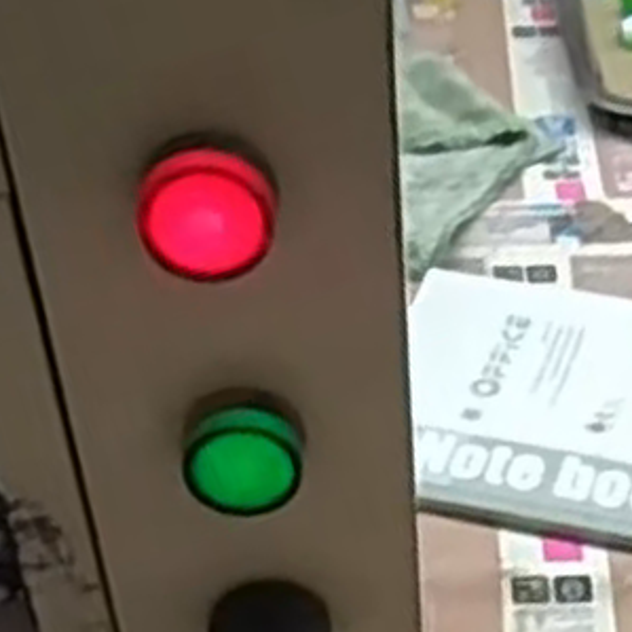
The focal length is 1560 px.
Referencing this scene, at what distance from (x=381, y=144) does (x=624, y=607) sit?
240 millimetres

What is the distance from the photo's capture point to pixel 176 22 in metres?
0.31

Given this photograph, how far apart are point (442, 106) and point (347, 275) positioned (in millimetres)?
412

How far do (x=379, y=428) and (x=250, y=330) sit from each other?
0.04 metres

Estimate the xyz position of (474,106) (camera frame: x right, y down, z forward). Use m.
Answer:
(0.075, -0.098, 0.740)

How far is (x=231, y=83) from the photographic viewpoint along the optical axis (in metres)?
0.32

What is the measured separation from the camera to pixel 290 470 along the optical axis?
1.181ft

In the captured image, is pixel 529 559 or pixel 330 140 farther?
pixel 529 559

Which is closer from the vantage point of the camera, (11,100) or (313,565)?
(11,100)

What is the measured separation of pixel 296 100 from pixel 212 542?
128 mm

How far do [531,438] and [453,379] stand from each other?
0.150 ft

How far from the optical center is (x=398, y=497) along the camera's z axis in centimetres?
38.5

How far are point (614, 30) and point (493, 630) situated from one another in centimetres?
41.8

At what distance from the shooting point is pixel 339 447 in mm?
376

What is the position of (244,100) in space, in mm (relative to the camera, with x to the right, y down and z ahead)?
(-14, -43, 322)

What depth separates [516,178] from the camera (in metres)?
0.72

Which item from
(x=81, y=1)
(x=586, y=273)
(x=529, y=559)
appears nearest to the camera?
(x=81, y=1)

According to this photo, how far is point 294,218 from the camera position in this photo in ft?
1.10

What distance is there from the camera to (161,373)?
0.36 meters

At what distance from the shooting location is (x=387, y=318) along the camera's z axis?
35.1 cm

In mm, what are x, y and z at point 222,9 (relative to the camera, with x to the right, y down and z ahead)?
(-18, -59, 310)

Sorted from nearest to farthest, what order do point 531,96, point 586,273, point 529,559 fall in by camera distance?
point 529,559 < point 586,273 < point 531,96

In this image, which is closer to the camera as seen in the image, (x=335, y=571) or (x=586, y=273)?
(x=335, y=571)
